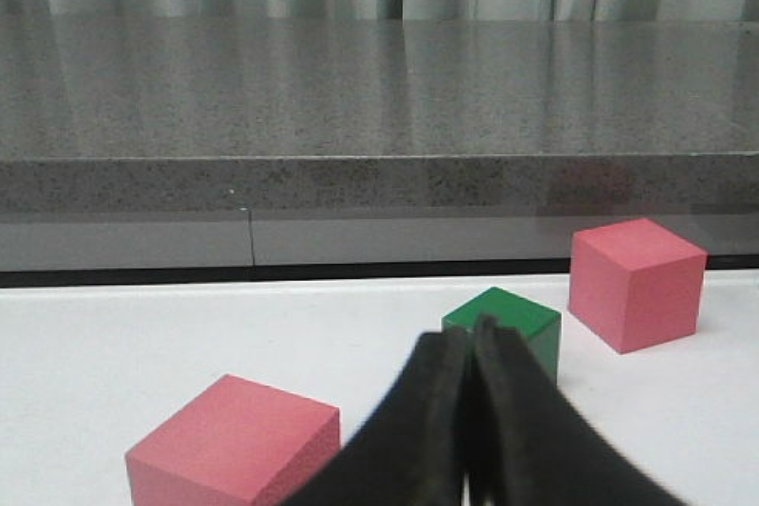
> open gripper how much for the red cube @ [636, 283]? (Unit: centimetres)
about 8.2cm
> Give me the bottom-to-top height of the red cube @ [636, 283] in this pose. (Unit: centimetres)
about 6.1cm
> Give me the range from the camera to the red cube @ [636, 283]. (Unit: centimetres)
about 46.1cm
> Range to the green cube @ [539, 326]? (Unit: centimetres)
about 41.7cm
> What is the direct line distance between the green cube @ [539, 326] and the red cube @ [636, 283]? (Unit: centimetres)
about 7.9cm
